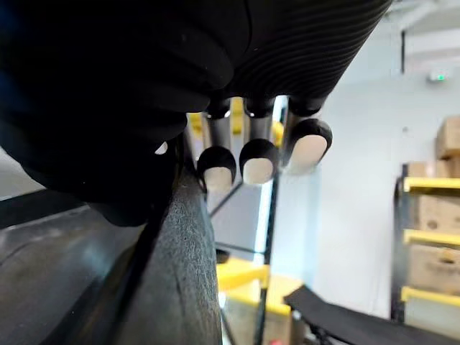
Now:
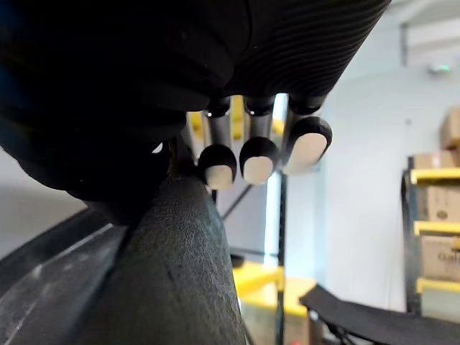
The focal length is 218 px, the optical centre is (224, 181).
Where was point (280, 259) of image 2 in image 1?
[266, 257]
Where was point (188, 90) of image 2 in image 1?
on the gripper
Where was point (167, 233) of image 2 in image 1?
moved
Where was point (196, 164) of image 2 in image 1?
on the gripper
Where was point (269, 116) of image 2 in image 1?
on the gripper
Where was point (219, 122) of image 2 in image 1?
on the gripper
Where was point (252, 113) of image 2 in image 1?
on the gripper
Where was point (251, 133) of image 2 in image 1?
on the gripper
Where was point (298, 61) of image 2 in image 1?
on the gripper
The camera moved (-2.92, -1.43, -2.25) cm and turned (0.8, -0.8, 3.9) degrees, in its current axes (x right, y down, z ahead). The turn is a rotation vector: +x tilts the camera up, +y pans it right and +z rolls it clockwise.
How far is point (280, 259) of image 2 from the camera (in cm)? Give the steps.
Same point in image 1: (266, 257)
Lens distortion: small
Without the rotation = (266, 257) rotated by (-0.8, 0.8, -3.9) degrees = (275, 257)
Parallax in x = 275 - 280 = -5 px, too small to triangulate
Depth ≈ 108.1 cm
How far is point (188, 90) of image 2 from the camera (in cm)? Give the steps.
Same point in image 1: it moves with the camera, so can't triangulate
Depth ≈ 6.3 cm
